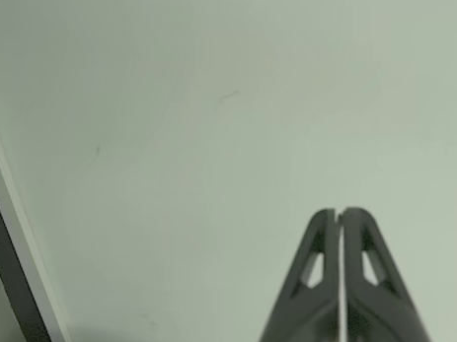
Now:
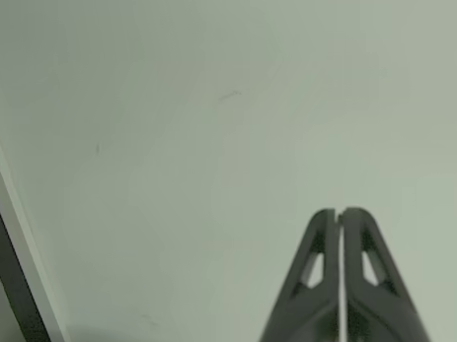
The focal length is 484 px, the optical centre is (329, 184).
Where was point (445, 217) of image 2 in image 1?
[446, 216]
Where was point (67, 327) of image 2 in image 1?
[67, 327]
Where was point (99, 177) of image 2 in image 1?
[99, 177]
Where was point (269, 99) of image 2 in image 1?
[270, 98]
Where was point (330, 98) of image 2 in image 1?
[330, 97]
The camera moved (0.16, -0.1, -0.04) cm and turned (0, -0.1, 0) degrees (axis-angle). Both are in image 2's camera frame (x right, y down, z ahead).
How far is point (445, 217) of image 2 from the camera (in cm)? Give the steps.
Match in image 1: (446, 216)
Lens distortion: small
Without the rotation = (446, 216) rotated by (0, 0.1, 0) degrees = (447, 216)
Shift in x = 447 − 445 = 2 px, too small to triangulate
Depth ≈ 65.3 cm
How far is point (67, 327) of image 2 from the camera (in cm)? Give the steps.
Match in image 1: (67, 327)
Lens distortion: small
Without the rotation = (67, 327) rotated by (0, 0.1, 0) degrees = (68, 327)
Shift in x = 68 − 67 = 1 px, too small to triangulate
Depth ≈ 76.5 cm
